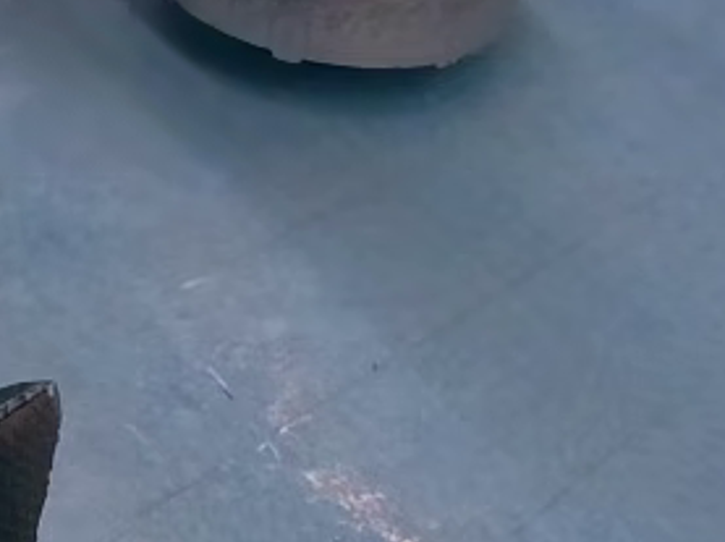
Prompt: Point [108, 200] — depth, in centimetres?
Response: Point [108, 200] sits about 19.8 centimetres away.

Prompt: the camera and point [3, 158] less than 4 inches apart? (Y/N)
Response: N

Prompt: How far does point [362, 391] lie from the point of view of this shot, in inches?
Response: The camera is 7.1 inches from point [362, 391].

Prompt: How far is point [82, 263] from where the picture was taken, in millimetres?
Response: That's 186 millimetres.

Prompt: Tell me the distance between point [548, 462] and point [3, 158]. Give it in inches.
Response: Estimated: 4.6 inches.

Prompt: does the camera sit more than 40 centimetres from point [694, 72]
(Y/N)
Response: N

